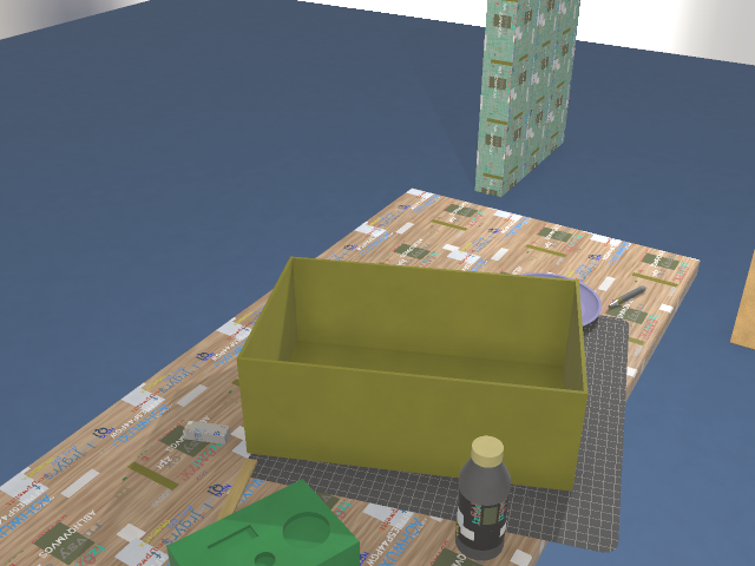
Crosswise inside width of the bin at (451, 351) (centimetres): 22.2
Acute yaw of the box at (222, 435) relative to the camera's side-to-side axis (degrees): 11
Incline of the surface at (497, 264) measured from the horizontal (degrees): 0
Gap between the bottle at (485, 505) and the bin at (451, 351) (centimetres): 6.2
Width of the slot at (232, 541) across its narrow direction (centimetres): 1.8
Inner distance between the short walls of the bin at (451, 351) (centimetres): 36.4
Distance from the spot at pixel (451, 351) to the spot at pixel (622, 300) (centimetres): 29.8
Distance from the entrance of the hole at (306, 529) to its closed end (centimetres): 0.7
